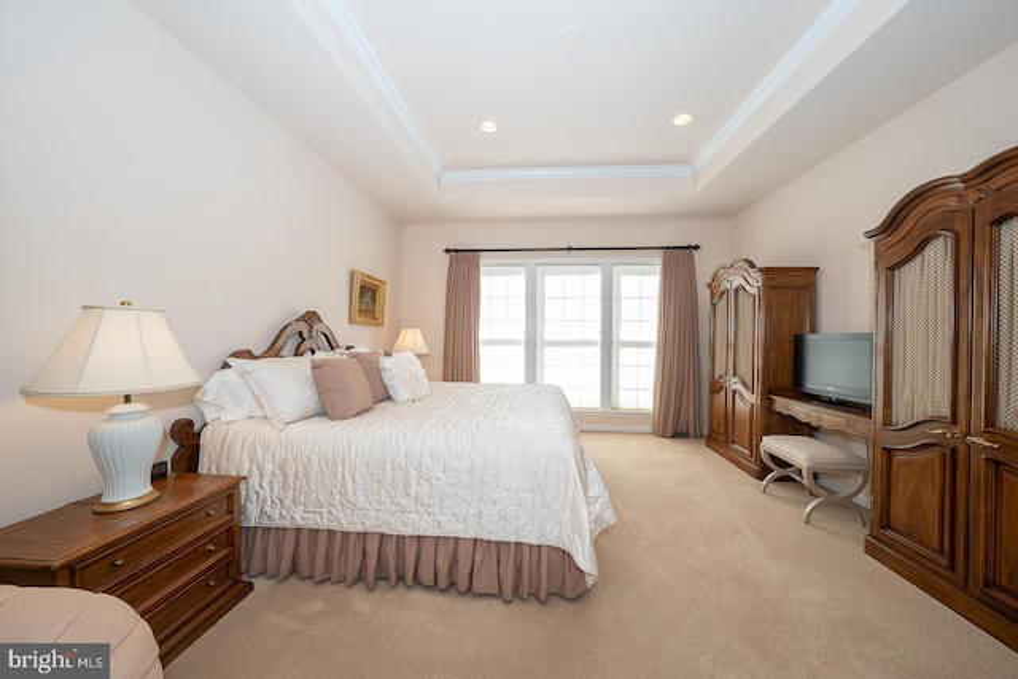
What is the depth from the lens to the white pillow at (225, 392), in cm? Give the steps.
Edge pixels: (221, 369), (250, 418)
Physical size parallel to the image plane ≈ 30.1 cm
Size in the image = √((250 − 221)² + (418 − 369)²) = 57 px
Focal length ≈ 390 px
Depth = focal length × physical size ÷ size in the image = 390 × 30.1 ÷ 57 = 205.9 cm
